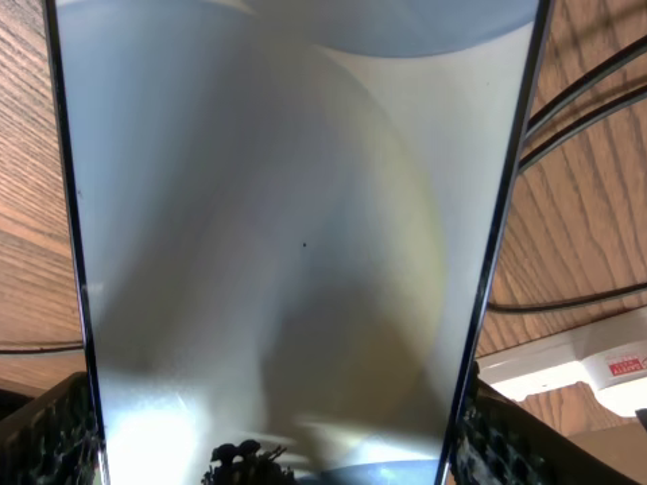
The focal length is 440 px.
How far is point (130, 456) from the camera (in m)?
0.09
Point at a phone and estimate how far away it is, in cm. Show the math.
Position in the image: (291, 130)
Edges: (73, 242), (498, 242)
Apparent size = 498 - 73 = 425 px
True size ≈ 7.4 cm
Depth = focal length · true size / apparent size = 440 · 7.4 / 425 = 7.7 cm
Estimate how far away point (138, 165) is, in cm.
7.1
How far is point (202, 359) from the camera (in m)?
0.08
